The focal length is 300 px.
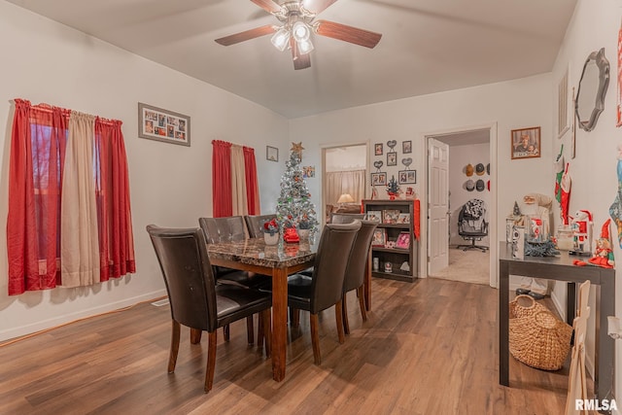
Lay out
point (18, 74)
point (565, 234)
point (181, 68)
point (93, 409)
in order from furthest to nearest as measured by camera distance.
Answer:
point (181, 68) → point (18, 74) → point (565, 234) → point (93, 409)

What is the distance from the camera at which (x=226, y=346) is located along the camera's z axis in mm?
2322

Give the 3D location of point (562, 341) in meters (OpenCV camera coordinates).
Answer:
(1.62, 0.87, 1.94)

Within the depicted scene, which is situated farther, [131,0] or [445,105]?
[445,105]

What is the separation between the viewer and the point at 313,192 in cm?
550

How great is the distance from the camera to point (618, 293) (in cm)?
150

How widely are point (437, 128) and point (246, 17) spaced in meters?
2.99

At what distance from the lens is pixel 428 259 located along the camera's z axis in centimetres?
454

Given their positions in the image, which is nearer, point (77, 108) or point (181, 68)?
point (77, 108)

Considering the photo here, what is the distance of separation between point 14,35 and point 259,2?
7.12 feet

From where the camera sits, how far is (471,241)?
7.38 m

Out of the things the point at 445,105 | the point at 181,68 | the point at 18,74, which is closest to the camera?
the point at 18,74

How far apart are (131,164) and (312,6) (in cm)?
248

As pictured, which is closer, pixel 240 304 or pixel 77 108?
pixel 240 304

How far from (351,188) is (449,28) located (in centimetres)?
629

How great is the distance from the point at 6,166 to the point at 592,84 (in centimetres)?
430

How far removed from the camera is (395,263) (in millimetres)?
4625

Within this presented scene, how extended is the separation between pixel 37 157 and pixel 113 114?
32.7 inches

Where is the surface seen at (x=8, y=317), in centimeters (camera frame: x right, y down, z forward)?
(-248, 90, 246)

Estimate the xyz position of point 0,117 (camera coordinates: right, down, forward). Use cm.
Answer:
(-249, -73, 241)

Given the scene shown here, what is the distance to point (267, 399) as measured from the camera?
169cm

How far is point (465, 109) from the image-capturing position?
4.16 metres

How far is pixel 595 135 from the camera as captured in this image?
6.18 feet
